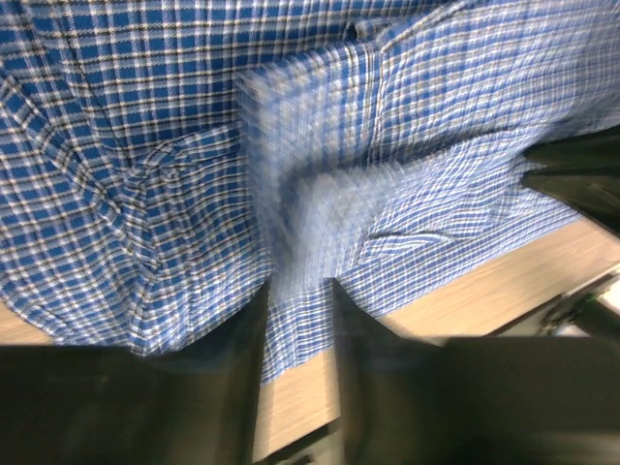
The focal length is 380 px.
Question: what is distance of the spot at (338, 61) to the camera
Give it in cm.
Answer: 12.8 centimeters.

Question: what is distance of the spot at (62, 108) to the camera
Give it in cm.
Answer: 10.9 centimeters.

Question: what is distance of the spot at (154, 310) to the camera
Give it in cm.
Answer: 15.3 centimeters.

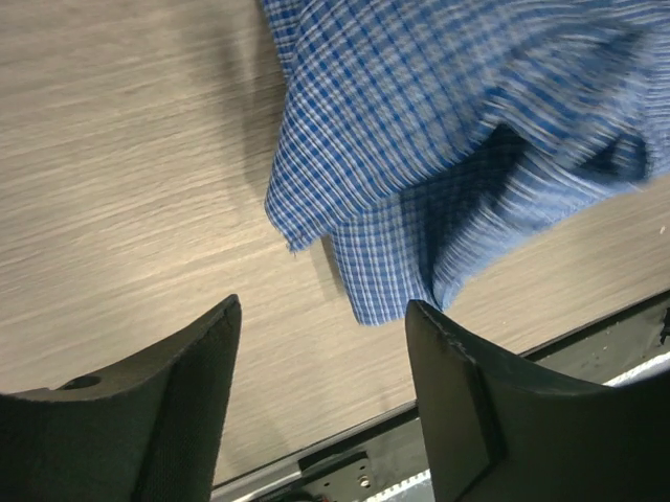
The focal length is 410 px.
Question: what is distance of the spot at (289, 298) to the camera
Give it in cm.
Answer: 29.9 centimeters.

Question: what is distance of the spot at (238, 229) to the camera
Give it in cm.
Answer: 25.8 centimeters.

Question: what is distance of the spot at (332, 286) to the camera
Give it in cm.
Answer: 30.6 centimeters.

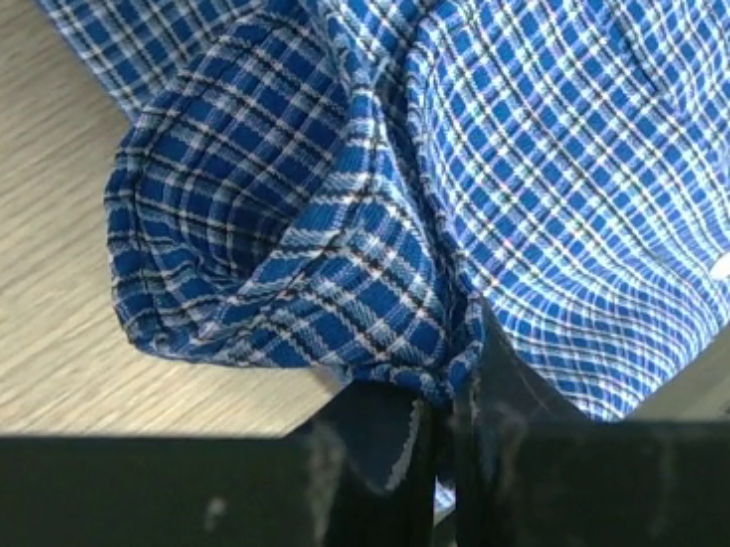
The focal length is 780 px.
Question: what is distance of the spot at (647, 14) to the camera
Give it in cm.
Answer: 16.2 centimeters.

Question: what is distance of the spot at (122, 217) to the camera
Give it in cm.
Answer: 13.6 centimeters.

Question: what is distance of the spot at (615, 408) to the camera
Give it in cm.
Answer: 19.0 centimeters.

